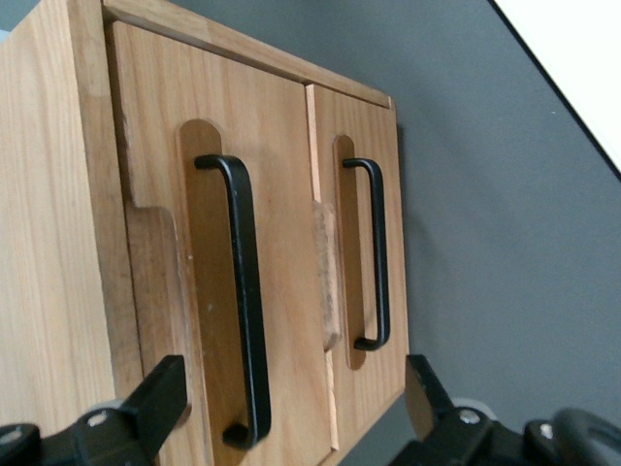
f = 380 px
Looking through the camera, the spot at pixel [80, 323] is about 180mm away.
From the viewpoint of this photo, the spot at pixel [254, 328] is 198mm away.
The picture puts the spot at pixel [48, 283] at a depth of 198mm.
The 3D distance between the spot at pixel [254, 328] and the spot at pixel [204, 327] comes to 28mm.
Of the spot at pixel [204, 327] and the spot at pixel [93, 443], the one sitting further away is the spot at pixel [204, 327].
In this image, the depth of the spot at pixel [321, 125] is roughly 297mm.
